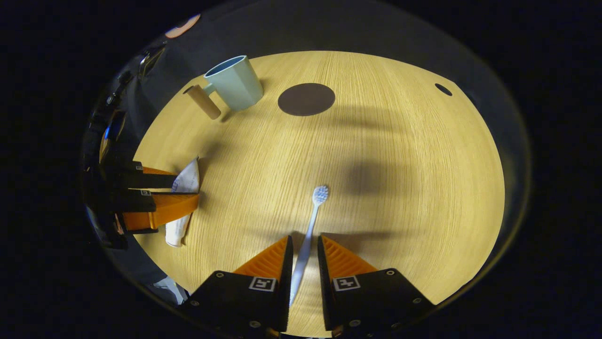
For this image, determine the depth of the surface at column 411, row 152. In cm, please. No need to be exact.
15
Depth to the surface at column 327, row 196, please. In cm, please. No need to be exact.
15
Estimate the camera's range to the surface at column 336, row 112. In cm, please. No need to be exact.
19
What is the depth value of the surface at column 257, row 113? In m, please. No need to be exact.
0.22
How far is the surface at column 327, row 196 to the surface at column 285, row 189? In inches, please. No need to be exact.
2
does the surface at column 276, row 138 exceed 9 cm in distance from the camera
Yes.
